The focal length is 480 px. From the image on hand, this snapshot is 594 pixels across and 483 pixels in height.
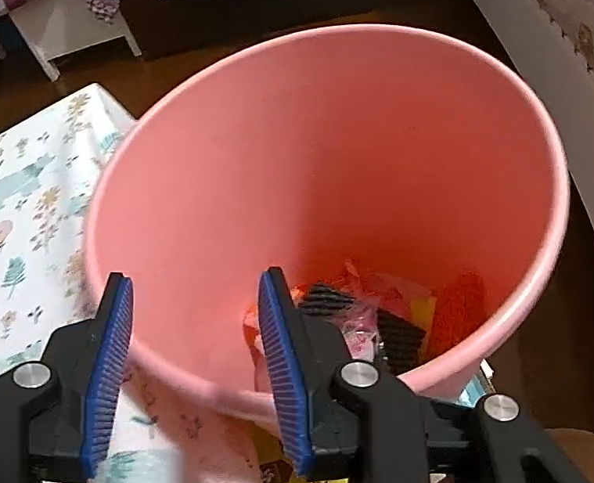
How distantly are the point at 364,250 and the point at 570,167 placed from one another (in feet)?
1.540

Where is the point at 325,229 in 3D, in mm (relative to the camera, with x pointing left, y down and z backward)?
(-22, -9, -379)

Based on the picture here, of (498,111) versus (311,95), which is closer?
(498,111)

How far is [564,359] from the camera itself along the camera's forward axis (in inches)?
22.96

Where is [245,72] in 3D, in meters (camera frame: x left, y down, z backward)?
(0.030, -0.103, -0.281)

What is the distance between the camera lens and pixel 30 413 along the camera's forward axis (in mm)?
69

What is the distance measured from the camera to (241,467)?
0.207 meters

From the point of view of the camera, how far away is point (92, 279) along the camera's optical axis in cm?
19.3

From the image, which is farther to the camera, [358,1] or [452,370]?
[358,1]

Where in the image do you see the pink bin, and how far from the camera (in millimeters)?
[349, 130], 313 millimeters

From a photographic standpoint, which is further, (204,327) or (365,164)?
(365,164)

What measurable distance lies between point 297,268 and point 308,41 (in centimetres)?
18.5

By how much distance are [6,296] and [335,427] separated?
0.253 metres

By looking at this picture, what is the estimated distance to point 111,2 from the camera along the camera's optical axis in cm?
117.6

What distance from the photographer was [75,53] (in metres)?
1.552

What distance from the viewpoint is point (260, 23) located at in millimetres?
1233

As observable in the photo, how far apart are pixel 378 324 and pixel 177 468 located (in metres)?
0.179

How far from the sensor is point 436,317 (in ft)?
1.143
